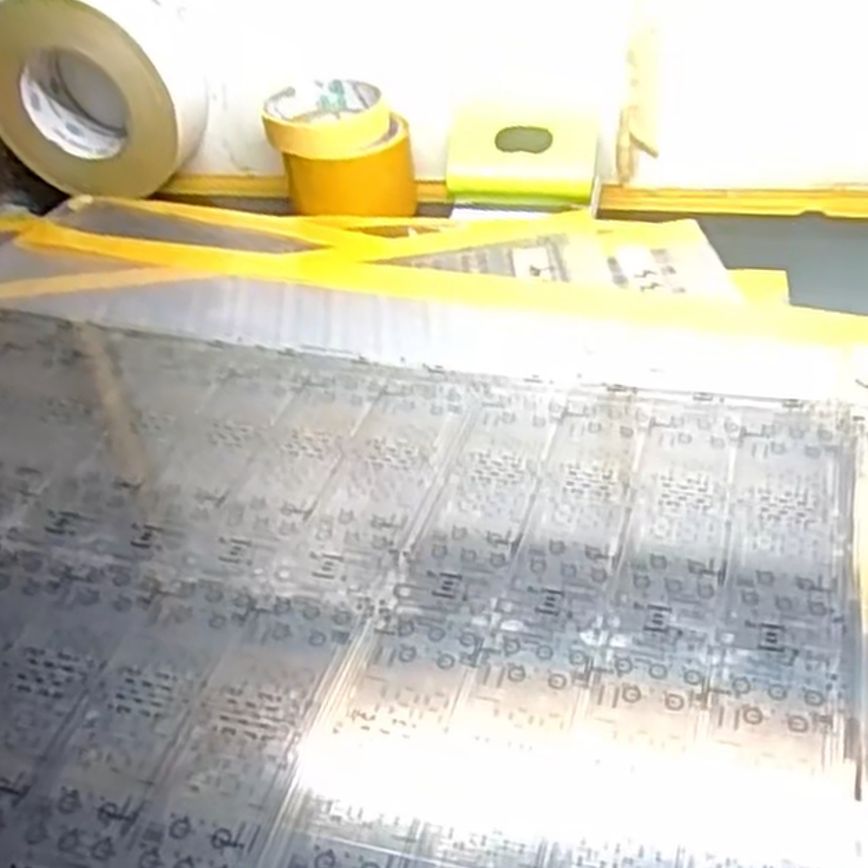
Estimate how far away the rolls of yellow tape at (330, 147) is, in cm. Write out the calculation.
Edge pixels: (268, 140), (410, 141)
Physical size ≈ 9.9 cm
Size in pixels = sqrt((410 - 268)^2 + (141 - 140)^2) = 142 px
Focal length ≈ 970 px
Distance = focal length * physical size / size in pixels = 970 * 9.9 / 142 = 67.6 cm
